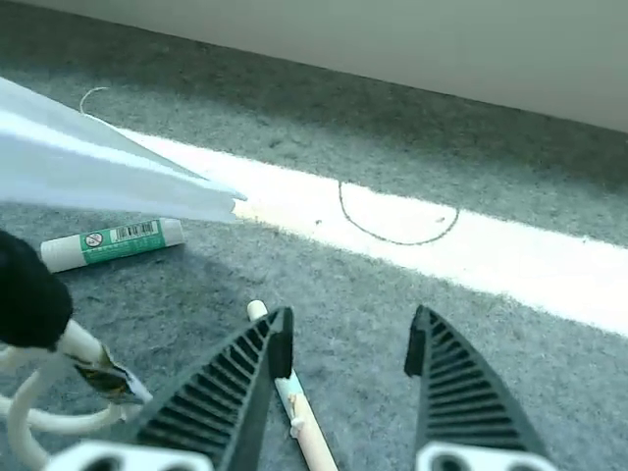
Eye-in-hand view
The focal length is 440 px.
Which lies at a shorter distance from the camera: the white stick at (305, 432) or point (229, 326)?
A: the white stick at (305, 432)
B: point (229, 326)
A

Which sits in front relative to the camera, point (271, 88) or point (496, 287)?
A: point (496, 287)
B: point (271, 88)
A

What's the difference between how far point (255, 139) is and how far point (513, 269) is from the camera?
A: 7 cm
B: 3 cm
A

